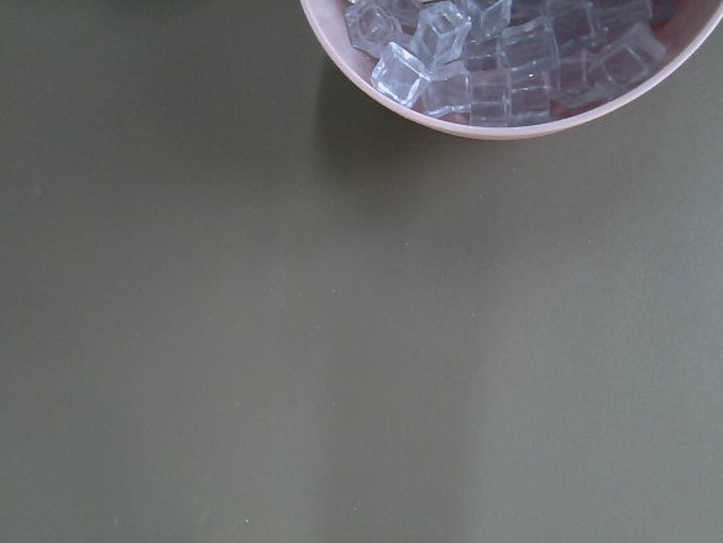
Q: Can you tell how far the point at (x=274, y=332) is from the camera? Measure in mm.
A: 360mm
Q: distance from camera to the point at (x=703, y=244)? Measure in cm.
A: 30.8cm
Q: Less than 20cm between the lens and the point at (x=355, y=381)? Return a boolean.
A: false
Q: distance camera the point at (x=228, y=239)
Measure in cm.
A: 36.8cm
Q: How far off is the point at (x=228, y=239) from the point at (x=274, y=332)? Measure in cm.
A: 6.7cm
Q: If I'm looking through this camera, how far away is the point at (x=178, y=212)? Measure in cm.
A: 37.6cm
